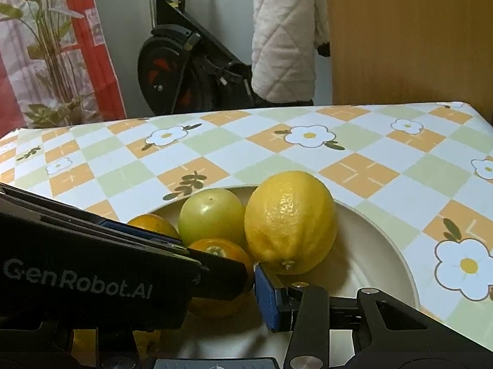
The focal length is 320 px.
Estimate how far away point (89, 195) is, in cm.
32.0
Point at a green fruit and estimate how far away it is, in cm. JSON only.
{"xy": [212, 213], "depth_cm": 19.1}
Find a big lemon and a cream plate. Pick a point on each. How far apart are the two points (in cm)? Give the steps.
Big lemon: at (290, 218), depth ≈ 15.9 cm
Cream plate: at (364, 257), depth ≈ 17.2 cm
Gap across the image ≈ 5.5 cm
Depth gap = 17.2 - 15.9 = 1.3 cm
Total distance = √(gap across the image² + depth gap²) = √(5.5² + 1.3²) = 5.7 cm
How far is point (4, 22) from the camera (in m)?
0.742
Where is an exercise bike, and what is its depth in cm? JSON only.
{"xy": [186, 68], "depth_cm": 116.9}
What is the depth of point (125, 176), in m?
0.341
